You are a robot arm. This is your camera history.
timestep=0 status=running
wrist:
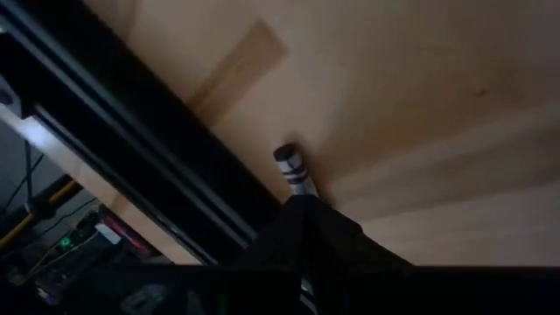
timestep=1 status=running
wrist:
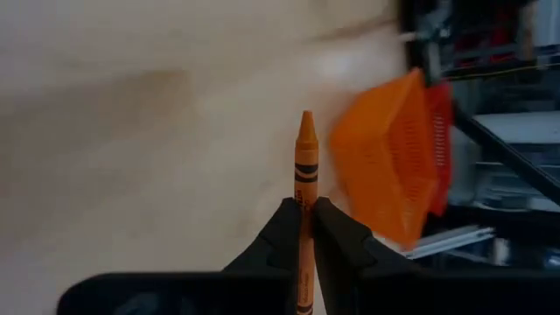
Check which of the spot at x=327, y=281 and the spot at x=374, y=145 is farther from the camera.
the spot at x=374, y=145
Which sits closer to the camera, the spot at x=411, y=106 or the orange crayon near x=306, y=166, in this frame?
the orange crayon near x=306, y=166
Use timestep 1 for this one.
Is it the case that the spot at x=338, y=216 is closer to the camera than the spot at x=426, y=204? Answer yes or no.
yes
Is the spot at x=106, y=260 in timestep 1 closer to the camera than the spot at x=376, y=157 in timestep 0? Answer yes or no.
no
